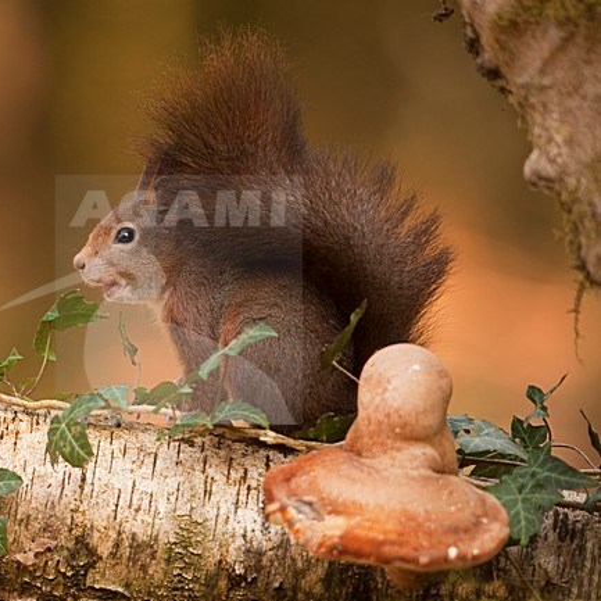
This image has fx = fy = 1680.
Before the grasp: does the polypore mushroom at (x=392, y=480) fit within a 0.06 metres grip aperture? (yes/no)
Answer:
no
